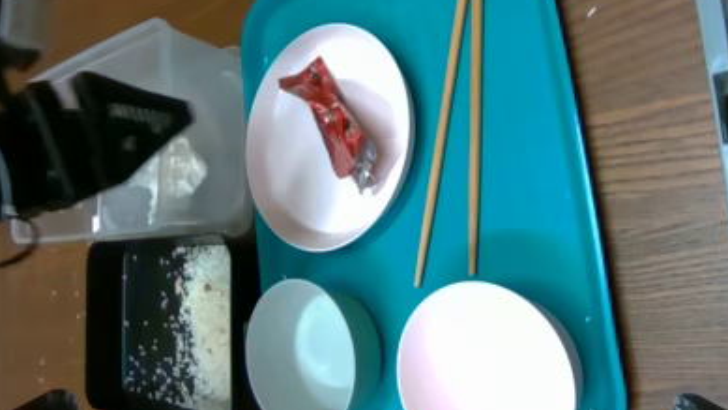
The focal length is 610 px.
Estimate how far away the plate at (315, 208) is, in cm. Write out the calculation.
Physical size ≈ 18.3 cm
Edge pixels: (328, 25), (328, 249)
Apparent size = 249 - 25 = 224 px
Distance from the camera = focal length × physical size / apparent size = 610 × 18.3 / 224 = 49.8 cm
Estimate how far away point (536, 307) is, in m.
0.340
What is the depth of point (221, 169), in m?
0.555
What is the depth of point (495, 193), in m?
0.414
